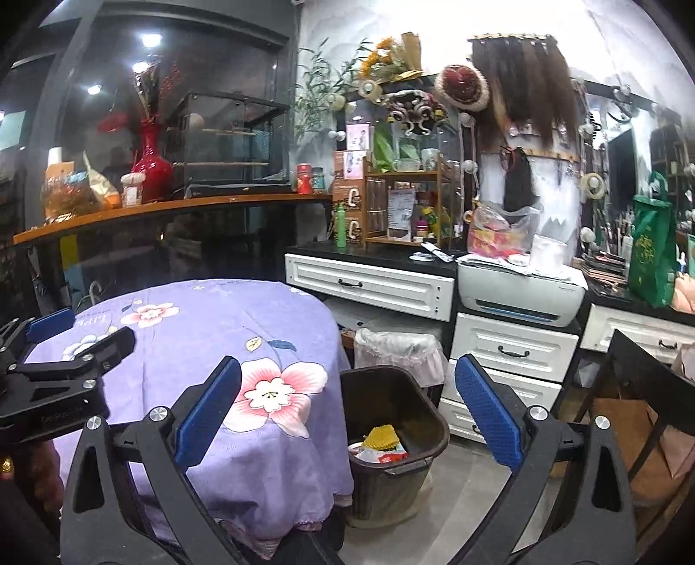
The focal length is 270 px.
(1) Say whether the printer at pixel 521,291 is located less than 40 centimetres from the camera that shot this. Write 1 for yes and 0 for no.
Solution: 0
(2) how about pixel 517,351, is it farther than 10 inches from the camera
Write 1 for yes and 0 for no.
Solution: 1
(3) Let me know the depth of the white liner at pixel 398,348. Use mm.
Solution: Approximately 923 millimetres.
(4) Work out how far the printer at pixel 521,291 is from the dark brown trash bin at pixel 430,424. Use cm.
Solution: Approximately 44.1 centimetres.
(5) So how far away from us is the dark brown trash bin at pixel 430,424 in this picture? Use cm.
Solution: Approximately 48.0 centimetres.
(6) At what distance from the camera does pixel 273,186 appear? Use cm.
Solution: Approximately 122.0 centimetres.
